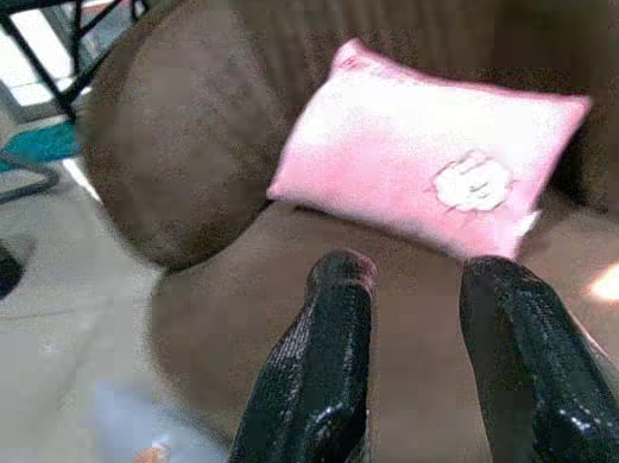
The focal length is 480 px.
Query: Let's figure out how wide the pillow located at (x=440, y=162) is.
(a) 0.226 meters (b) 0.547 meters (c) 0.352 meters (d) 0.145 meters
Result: (a) 0.226 meters
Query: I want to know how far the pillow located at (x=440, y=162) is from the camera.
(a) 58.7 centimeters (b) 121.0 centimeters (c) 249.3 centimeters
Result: (a) 58.7 centimeters
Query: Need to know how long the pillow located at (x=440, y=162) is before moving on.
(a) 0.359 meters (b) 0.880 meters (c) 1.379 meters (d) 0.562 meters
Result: (a) 0.359 meters
